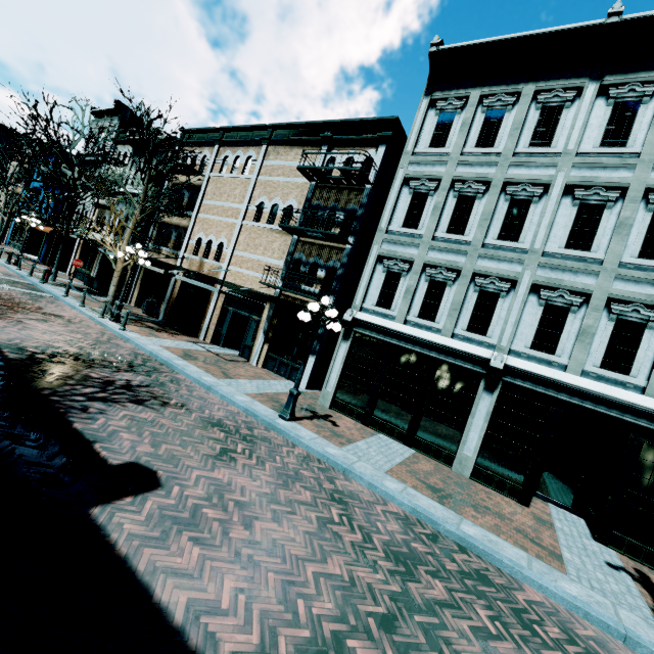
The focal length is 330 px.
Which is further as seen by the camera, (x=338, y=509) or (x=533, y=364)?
(x=533, y=364)

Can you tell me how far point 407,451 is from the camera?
33.3ft

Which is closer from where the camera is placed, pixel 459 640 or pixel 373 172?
pixel 459 640

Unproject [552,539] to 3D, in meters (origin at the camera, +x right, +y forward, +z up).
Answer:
(5.09, 7.39, -4.79)

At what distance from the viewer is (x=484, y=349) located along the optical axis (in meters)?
9.69

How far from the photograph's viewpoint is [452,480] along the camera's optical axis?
8.95 metres

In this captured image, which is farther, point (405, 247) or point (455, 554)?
point (405, 247)

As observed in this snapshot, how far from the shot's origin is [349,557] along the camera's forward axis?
15.7 ft

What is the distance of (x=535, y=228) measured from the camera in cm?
979

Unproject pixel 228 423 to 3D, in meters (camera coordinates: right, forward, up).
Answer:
(-2.44, 8.09, -2.39)

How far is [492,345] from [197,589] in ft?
30.5

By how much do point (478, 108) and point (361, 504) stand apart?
1278 centimetres

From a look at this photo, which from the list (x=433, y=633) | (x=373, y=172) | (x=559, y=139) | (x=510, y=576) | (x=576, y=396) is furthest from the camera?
(x=373, y=172)

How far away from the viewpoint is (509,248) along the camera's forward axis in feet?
33.0

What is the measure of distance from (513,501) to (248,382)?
8.96 meters

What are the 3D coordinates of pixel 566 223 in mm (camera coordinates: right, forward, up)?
(6887, 9398, 2981)

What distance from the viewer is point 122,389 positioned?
8000 mm

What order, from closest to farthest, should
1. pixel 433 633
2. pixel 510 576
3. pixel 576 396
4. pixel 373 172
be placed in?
pixel 433 633 → pixel 510 576 → pixel 576 396 → pixel 373 172

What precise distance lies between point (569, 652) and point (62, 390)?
968 cm

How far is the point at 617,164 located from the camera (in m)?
8.91

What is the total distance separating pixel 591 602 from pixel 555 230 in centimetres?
876

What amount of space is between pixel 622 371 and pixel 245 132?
19986 mm

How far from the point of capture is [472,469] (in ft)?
31.4
